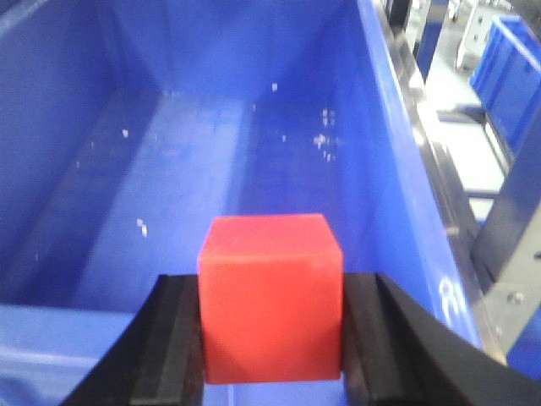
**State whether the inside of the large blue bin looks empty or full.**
empty

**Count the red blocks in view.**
one

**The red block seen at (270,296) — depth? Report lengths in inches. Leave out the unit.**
3.9

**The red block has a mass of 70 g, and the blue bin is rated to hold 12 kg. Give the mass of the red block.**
70 g

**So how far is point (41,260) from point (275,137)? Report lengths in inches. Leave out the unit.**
11.9

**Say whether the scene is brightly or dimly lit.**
brightly lit

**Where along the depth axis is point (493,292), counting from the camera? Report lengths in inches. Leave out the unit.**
14.6

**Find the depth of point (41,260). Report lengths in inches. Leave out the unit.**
15.6

